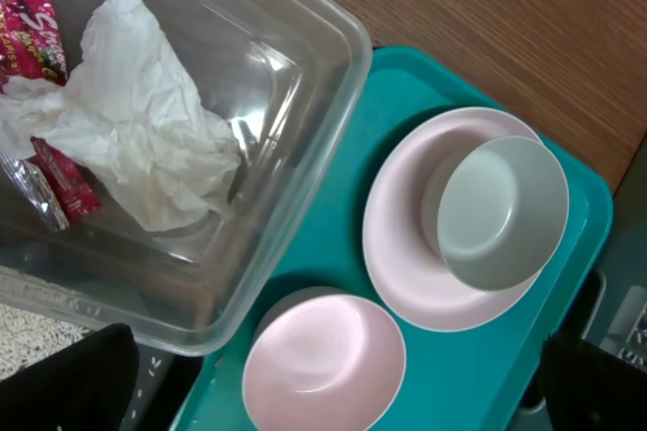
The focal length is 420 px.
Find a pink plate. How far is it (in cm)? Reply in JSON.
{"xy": [422, 292], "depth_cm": 35.9}
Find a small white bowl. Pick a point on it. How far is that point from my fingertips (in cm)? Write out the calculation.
Where the fingertips would meet: pixel (337, 347), depth ≈ 9.5 cm
Small white bowl: pixel (327, 360), depth ≈ 34.0 cm
Ahead = object depth − fingertip depth = 34.0 − 9.5 = 24.5 cm
Right of the fingertips ≈ -1.0 cm
Down from the fingertips ≈ 9.7 cm
Distance = √(ahead² + right² + down²) = √(24.5² + (-1.0)² + 9.7²) = 26.4 cm
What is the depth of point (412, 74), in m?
0.323
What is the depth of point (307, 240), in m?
0.325
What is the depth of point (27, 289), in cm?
18.4
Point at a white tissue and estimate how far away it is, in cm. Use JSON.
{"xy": [126, 120], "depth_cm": 24.1}
